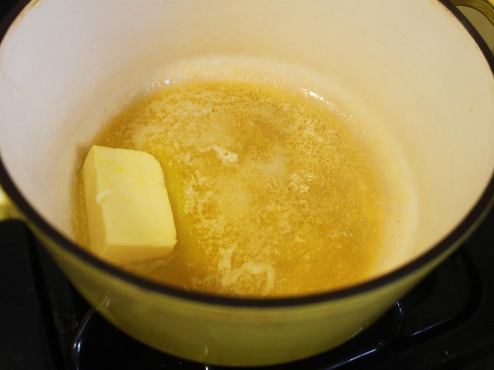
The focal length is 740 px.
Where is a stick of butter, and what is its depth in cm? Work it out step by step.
Pixel: (126, 206)
Edge pixels: (108, 147), (144, 259)
Apparent size = sqrt((144 - 108)**2 + (259 - 147)**2) = 118 px
Real size ~ 5.2 cm
Distance = focal length * real size / apparent size = 740 * 5.2 / 118 = 32.6 cm
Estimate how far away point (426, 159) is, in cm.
36.4
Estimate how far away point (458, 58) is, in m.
0.33
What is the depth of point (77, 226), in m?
0.34
